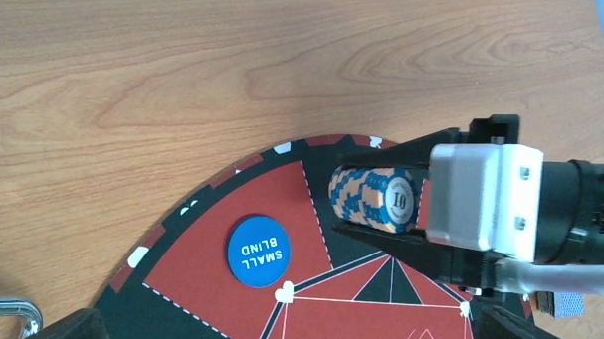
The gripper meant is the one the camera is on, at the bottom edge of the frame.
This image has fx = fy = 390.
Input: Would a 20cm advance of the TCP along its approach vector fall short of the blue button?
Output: no
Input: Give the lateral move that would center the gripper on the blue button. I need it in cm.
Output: left by 2.0
